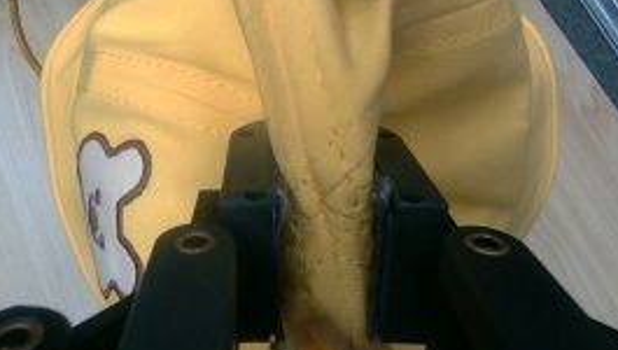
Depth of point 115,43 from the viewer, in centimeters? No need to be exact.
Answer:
12
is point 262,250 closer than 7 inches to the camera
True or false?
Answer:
True
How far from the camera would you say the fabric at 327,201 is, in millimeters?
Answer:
86
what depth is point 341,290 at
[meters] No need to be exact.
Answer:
0.09
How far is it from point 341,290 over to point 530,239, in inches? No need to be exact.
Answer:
16
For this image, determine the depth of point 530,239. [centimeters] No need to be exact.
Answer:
46
